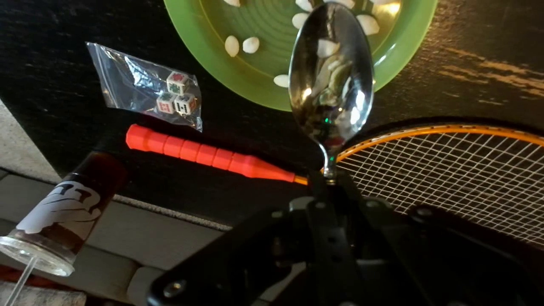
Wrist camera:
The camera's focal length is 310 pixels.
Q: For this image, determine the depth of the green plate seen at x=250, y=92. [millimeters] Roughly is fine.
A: That's 282 mm.
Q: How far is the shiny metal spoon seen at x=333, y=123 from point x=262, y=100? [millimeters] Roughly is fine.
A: Around 138 mm.
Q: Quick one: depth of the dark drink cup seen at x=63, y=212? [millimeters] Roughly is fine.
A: Looks like 366 mm.
